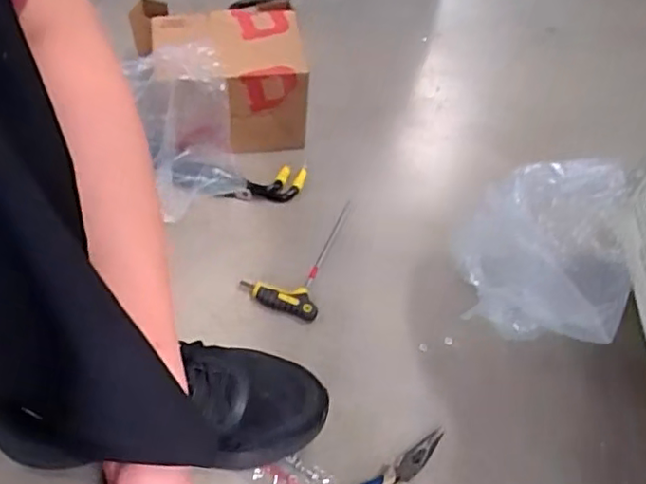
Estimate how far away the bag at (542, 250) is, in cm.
62.0
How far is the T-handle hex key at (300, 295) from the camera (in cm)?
70.1
